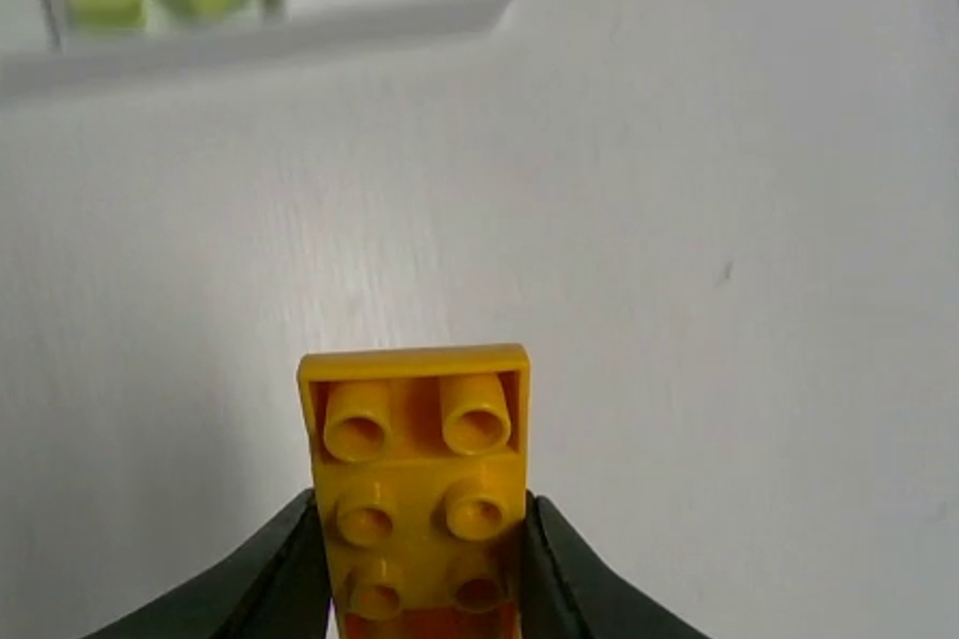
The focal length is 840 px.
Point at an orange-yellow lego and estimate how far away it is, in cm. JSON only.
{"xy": [417, 429], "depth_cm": 12.3}
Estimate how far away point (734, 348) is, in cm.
40.3
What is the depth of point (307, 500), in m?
0.138
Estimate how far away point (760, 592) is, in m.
0.406
